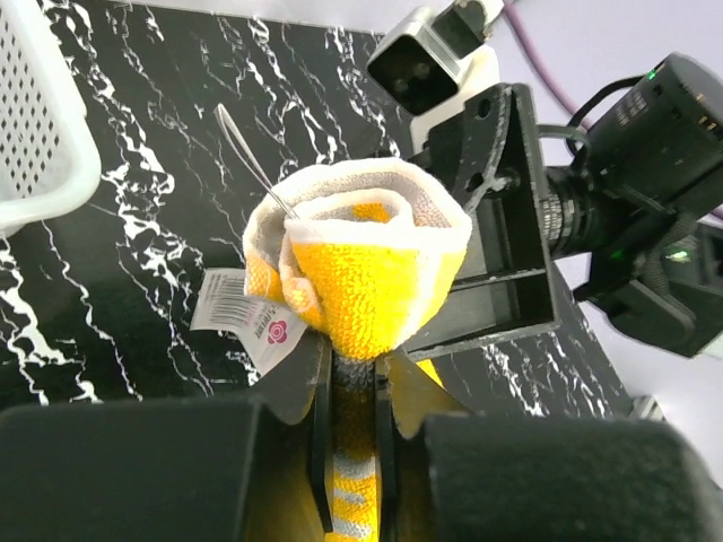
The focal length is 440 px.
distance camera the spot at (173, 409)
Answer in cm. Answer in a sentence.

The distance from the camera to the spot at (173, 409) is 3.4 cm.

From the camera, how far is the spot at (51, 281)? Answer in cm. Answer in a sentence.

The spot at (51, 281) lies at roughly 31.4 cm from the camera.

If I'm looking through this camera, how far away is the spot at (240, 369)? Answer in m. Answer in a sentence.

Looking through the camera, the spot at (240, 369) is about 0.370 m away.

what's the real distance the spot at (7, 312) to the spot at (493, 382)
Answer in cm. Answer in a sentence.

A string stretched from the spot at (7, 312) to the spot at (493, 382) would measure 48.8 cm.

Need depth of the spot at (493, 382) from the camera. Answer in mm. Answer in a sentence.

In this image, the depth of the spot at (493, 382) is roughly 548 mm.

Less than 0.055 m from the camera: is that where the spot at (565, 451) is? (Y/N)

Y

